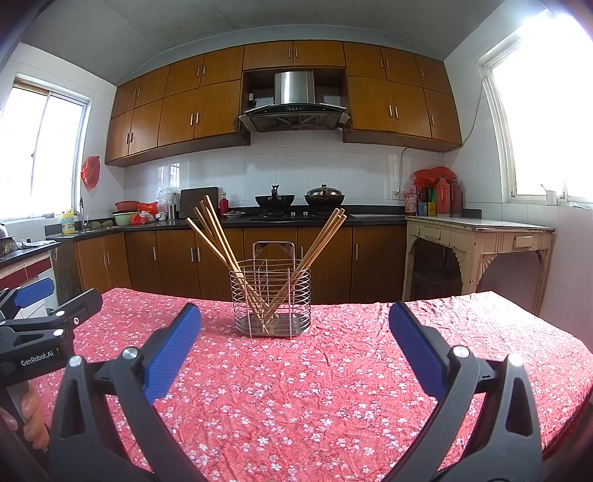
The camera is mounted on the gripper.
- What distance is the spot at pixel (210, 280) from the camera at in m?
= 1.62
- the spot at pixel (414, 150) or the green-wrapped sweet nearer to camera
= Can't see any green-wrapped sweet.
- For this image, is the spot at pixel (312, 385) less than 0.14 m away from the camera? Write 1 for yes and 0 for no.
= 0
